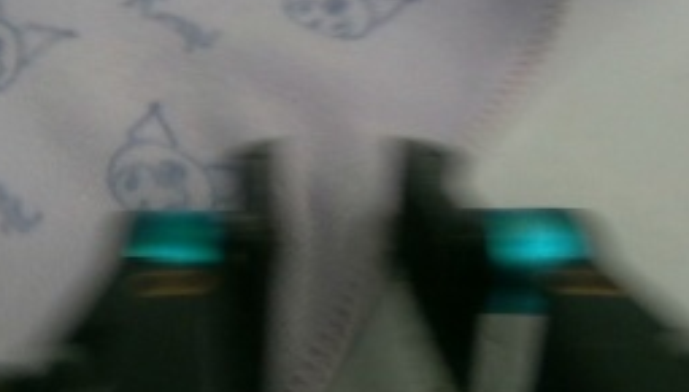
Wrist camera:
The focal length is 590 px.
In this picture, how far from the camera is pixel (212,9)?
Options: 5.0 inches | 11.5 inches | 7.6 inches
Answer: 5.0 inches
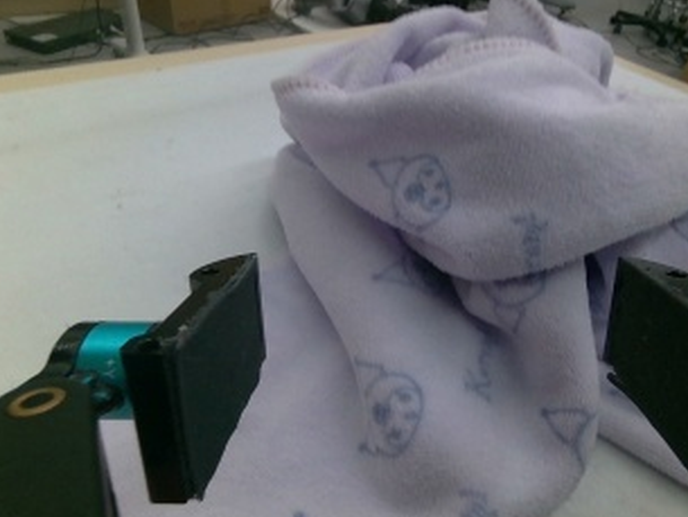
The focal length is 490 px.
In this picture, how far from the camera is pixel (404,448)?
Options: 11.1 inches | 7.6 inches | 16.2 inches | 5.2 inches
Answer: 5.2 inches
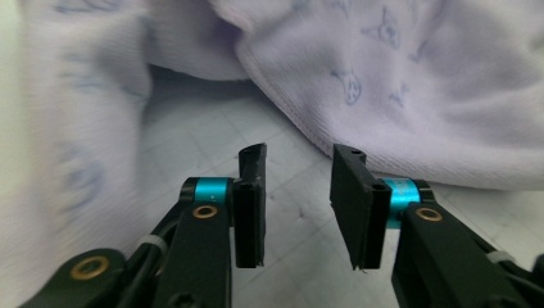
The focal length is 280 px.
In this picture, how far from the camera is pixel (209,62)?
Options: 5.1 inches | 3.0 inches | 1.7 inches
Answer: 5.1 inches
